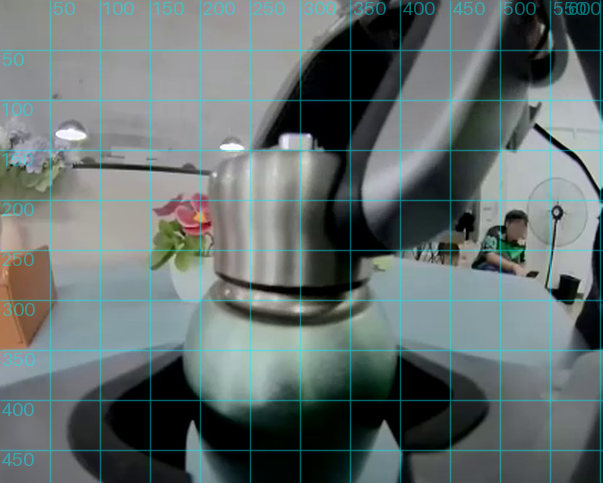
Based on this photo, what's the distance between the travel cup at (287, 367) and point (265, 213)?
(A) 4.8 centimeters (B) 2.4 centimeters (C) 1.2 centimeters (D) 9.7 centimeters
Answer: (A) 4.8 centimeters
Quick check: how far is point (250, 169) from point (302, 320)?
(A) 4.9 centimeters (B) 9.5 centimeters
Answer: (A) 4.9 centimeters
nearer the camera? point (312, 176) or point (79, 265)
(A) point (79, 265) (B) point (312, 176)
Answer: (B) point (312, 176)
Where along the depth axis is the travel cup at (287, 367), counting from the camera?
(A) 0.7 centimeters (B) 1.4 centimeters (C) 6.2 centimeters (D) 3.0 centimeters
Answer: (C) 6.2 centimeters
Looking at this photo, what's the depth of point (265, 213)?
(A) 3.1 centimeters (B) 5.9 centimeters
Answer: (B) 5.9 centimeters
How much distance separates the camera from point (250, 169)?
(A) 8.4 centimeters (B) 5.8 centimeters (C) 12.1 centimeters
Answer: (B) 5.8 centimeters
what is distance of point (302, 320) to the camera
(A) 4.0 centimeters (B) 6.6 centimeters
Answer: (B) 6.6 centimeters
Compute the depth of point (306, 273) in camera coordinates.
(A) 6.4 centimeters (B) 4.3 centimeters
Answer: (A) 6.4 centimeters
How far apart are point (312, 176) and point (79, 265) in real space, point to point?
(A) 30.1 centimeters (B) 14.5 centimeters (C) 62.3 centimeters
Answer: (C) 62.3 centimeters
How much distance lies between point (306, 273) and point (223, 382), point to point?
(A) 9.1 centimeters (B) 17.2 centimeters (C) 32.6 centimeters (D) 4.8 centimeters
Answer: (D) 4.8 centimeters
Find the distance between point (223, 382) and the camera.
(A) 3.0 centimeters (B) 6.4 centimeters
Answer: (B) 6.4 centimeters
